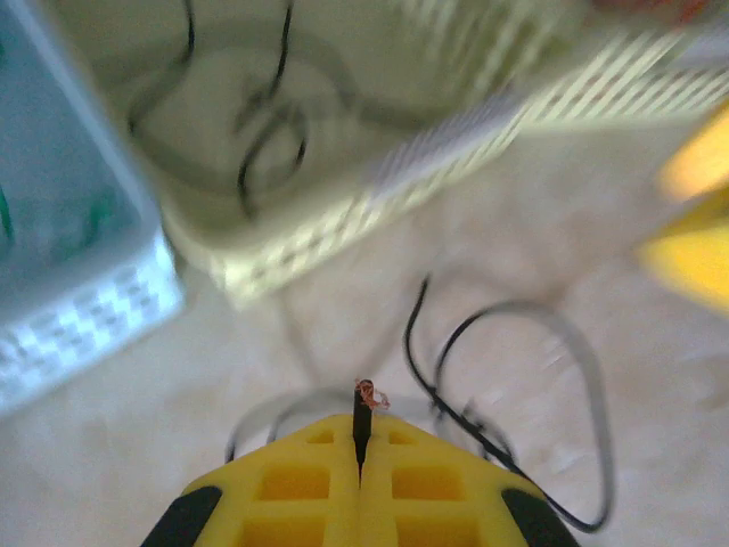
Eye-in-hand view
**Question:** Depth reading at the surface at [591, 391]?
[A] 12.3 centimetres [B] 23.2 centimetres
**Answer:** B

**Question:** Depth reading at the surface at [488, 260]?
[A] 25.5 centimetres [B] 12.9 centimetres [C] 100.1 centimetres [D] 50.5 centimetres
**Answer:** A

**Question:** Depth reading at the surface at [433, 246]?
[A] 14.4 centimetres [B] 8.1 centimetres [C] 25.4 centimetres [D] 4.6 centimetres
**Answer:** C

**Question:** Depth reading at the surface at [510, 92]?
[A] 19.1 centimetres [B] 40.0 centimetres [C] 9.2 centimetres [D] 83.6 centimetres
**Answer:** A

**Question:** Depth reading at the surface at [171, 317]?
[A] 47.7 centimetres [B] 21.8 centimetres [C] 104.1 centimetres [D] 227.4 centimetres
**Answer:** B

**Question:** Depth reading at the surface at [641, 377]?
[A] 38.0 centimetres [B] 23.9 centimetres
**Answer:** B

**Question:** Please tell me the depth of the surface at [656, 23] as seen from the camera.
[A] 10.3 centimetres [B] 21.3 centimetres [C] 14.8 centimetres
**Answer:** B

